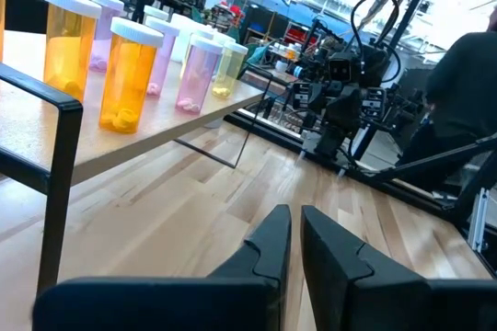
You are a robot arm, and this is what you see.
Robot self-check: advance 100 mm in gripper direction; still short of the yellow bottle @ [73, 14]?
No
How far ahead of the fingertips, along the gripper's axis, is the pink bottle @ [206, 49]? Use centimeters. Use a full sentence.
In the gripper's forward direction, the gap from the tips to the pink bottle @ [206, 49] measures 16.0 cm.
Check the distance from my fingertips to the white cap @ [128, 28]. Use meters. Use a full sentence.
The gap between the jaw tips and the white cap @ [128, 28] is about 0.131 m.
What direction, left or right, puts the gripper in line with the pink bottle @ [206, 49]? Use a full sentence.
The lateral correction needed for the pink bottle @ [206, 49] is to the left.
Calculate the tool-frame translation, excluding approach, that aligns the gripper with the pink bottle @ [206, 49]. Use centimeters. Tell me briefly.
You'd move 6.4 cm to the left and 6.4 cm up.
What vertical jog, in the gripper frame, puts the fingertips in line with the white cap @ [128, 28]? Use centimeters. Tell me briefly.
The gripper should go 7.1 cm up.
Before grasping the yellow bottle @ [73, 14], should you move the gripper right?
No
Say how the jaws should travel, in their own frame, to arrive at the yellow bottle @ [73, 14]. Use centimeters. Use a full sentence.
Move 11.9 cm to the left, 7.9 cm up and 8.3 cm forward.
